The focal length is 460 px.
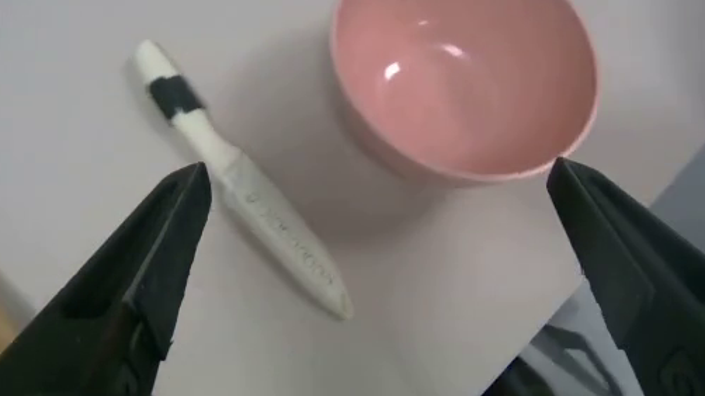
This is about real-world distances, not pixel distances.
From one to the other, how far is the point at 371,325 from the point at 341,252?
0.044m

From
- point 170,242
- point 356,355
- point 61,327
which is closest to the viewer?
point 61,327

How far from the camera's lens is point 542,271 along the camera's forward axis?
0.289 metres

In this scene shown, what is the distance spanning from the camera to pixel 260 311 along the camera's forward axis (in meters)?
0.248

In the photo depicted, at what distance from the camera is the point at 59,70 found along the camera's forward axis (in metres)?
0.269

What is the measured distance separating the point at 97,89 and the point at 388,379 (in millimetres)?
238

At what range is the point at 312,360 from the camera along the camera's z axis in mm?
245

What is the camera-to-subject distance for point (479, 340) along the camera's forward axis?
267mm

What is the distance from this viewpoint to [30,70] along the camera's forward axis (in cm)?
26.6

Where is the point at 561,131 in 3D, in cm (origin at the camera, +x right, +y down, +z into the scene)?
(11.0, -3.5, 24.4)

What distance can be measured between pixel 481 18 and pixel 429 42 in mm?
35

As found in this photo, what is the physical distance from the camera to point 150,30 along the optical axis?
0.289m

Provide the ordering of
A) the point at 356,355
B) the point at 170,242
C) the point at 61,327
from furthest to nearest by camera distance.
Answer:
the point at 356,355
the point at 170,242
the point at 61,327

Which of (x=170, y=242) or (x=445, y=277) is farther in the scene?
(x=445, y=277)

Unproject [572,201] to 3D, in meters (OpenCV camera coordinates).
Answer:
(0.054, 0.001, 0.114)

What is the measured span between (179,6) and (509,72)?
0.718ft

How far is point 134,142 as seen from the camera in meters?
0.264

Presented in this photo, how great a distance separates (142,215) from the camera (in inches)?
3.92

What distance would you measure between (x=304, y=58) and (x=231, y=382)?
202 millimetres

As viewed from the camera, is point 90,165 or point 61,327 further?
point 90,165

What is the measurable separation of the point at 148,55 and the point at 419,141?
0.173m

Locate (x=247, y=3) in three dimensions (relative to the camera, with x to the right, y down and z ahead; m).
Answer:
(-0.072, -0.133, 0.310)

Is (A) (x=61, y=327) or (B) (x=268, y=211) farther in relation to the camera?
(B) (x=268, y=211)
